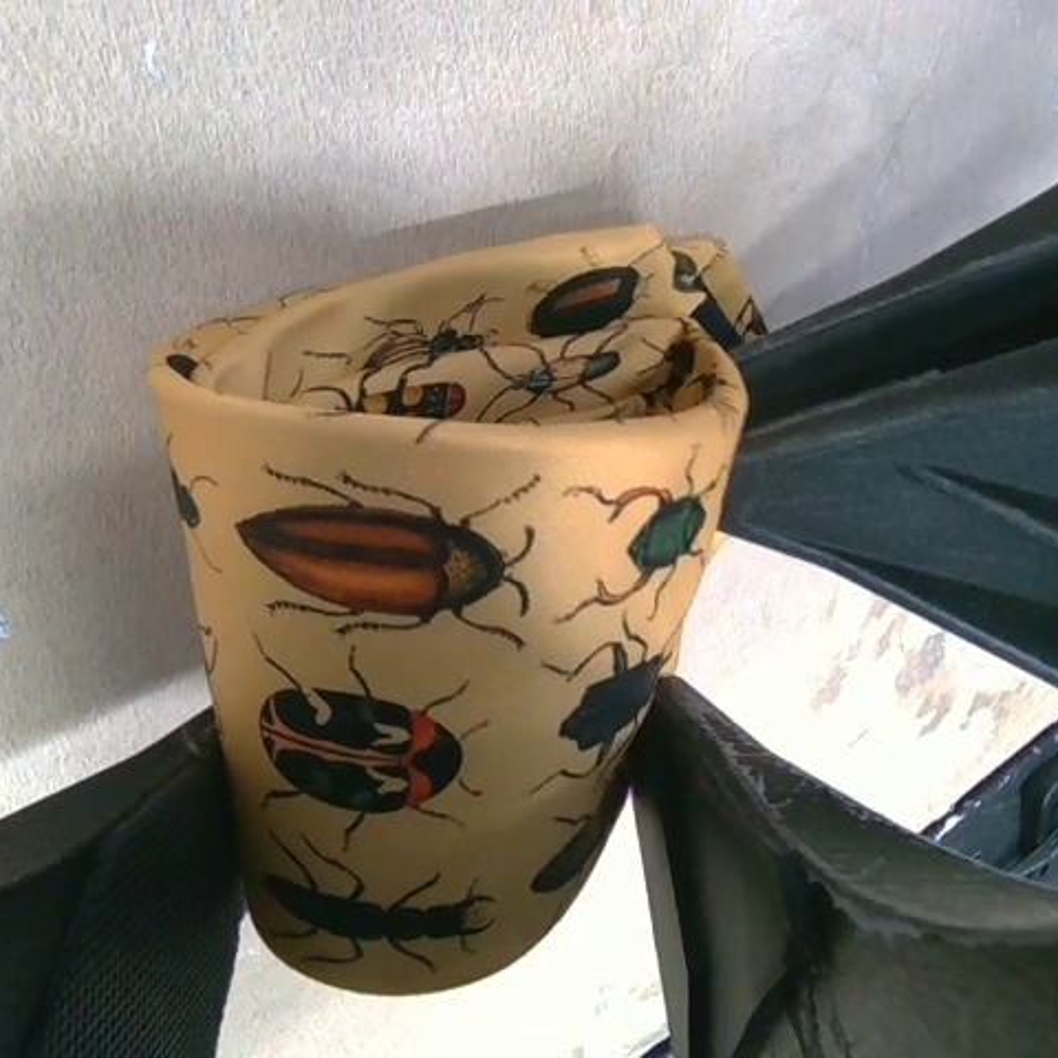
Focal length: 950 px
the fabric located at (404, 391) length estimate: 9.7 cm
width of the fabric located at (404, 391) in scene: 5.9 cm
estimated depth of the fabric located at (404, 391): 14.2 cm
